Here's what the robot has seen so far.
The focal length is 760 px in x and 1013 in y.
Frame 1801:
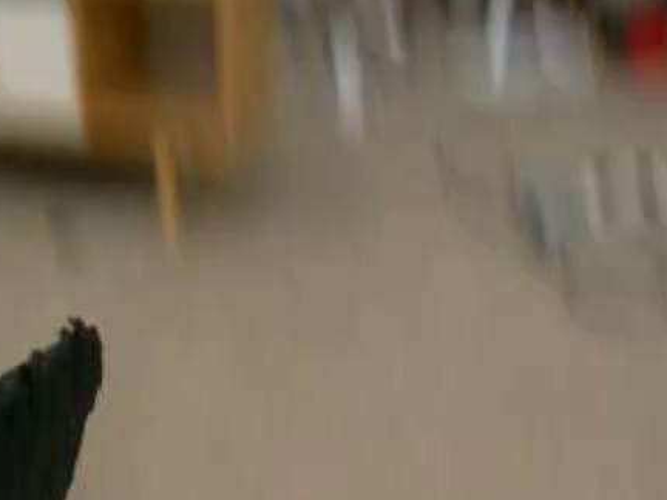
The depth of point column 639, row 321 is 46.6 in.
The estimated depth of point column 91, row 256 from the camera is 51.4 in.
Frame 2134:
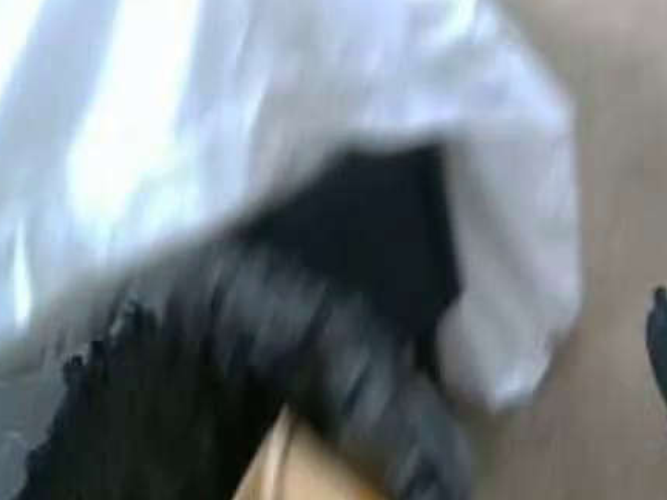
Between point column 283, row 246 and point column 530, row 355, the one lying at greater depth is point column 530, row 355.
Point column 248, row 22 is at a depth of 16.0 in.
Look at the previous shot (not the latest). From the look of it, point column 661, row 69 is 108.9 in from the camera.
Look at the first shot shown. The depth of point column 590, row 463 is 34.8 in.
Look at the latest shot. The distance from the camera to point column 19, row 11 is 14.2 in.
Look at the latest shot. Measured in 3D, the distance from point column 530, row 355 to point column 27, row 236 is 19.6 in.
